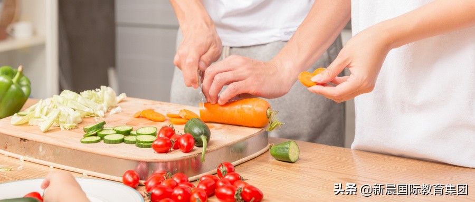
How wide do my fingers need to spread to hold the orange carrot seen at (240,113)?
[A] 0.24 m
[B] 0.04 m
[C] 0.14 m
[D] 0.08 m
B
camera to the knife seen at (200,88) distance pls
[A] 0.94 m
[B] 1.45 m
B
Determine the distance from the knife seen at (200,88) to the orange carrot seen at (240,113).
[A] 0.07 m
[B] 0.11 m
B
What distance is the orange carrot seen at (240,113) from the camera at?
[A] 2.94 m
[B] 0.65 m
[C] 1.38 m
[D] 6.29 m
C
